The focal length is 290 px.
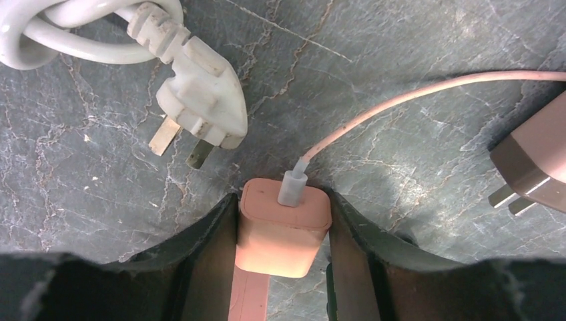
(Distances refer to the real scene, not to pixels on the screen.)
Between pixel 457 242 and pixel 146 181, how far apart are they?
17.9 cm

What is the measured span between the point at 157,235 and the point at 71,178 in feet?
0.18

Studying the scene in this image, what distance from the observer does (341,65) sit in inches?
4.22

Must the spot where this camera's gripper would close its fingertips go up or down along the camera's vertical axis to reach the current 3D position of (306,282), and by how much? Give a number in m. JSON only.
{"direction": "down", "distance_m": 0.068}

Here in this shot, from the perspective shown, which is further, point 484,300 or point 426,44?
point 426,44

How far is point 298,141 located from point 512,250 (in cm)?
15.0

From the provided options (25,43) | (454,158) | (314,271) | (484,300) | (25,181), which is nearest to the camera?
(484,300)

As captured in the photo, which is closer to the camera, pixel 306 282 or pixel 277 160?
pixel 277 160

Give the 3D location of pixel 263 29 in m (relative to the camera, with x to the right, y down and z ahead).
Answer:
(-0.008, -0.046, 0.100)

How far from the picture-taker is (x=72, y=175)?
0.490ft

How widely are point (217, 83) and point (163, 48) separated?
1.9 centimetres

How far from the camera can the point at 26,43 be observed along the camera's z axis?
0.282 feet

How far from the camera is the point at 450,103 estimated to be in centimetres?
11.5

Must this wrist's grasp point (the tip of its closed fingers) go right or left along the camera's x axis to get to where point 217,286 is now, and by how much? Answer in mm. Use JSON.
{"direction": "left", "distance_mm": 21}

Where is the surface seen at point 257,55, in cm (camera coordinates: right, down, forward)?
(-1.1, -3.9, 10.6)

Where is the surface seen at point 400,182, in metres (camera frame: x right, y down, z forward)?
(0.056, 0.011, 0.142)

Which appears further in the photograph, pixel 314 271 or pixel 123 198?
pixel 314 271

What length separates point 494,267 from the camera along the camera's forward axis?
0.03 meters

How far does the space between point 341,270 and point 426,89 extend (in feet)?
0.25

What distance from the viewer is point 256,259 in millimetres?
141

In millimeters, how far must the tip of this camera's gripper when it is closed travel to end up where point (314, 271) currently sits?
76

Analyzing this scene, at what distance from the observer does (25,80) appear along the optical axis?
11.7cm

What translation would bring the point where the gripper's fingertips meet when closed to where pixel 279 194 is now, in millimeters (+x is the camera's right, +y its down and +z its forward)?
(-2, -4, -18)

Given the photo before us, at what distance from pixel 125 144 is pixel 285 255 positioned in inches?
3.62

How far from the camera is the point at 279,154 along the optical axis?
0.14m

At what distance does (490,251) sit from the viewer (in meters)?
0.17

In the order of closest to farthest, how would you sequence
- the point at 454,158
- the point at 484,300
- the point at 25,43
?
1. the point at 484,300
2. the point at 25,43
3. the point at 454,158
